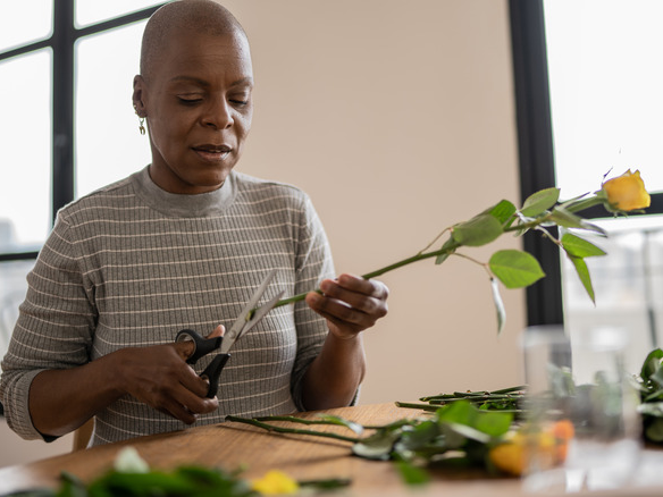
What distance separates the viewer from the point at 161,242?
1251 millimetres

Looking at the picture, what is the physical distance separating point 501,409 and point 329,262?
0.58 meters

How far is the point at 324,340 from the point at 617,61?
1.42m

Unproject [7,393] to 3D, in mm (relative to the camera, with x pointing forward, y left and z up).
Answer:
(1103, 534, -239)

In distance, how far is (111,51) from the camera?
10.5 feet

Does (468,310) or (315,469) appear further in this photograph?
(468,310)

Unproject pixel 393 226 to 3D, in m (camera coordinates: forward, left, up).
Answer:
(2.26, -0.21, 0.08)

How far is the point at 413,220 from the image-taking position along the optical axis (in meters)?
2.21

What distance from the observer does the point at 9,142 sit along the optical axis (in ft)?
11.5

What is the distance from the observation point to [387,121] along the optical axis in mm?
2273

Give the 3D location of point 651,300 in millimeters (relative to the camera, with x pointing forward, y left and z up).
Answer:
(4114, -1992, -322)

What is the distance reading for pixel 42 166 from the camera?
3.34m

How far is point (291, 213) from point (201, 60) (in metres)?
0.35

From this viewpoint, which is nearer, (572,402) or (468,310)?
(572,402)

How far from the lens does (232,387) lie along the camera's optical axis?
1195 mm

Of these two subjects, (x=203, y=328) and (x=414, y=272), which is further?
(x=414, y=272)

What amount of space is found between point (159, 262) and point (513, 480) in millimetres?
820

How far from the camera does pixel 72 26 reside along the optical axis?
3.25m

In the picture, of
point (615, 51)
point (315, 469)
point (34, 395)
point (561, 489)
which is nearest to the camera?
point (561, 489)

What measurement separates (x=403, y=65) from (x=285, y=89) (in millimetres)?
512

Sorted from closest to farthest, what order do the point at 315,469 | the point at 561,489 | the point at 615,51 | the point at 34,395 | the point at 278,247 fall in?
the point at 561,489 < the point at 315,469 < the point at 34,395 < the point at 278,247 < the point at 615,51

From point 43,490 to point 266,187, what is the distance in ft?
2.98

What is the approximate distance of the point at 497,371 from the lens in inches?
80.4
